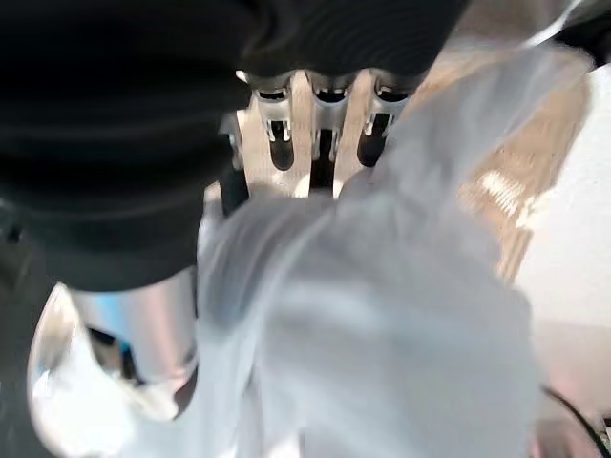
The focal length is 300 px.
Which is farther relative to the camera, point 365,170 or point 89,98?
point 365,170

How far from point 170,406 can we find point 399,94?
4.95 inches

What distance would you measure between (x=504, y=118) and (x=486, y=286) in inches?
3.82

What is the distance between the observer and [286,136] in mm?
153

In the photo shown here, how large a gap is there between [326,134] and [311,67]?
0.228ft

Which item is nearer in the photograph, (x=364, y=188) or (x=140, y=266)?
(x=140, y=266)

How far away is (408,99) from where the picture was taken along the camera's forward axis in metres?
0.12

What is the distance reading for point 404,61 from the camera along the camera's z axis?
0.07 m

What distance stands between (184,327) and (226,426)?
0.06m

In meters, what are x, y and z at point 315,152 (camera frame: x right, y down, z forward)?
(0.013, -0.045, 0.152)

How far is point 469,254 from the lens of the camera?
0.458 feet

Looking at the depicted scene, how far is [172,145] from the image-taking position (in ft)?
0.18

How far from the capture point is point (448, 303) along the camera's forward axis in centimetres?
12.6

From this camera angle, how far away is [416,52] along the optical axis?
7.2 cm

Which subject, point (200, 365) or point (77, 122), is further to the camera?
point (200, 365)

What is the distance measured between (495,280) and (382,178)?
0.225 feet

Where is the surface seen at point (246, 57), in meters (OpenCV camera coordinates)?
(-0.009, -0.038, 0.063)

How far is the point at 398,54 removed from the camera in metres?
0.07

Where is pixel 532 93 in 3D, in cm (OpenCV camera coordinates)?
(13.4, -8.3, 16.8)

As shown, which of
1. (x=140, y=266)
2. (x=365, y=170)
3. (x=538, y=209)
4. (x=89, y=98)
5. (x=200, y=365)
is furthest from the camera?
(x=538, y=209)

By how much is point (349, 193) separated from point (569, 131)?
0.773ft

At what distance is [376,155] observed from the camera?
0.492ft

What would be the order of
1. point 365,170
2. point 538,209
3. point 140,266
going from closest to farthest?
1. point 140,266
2. point 365,170
3. point 538,209
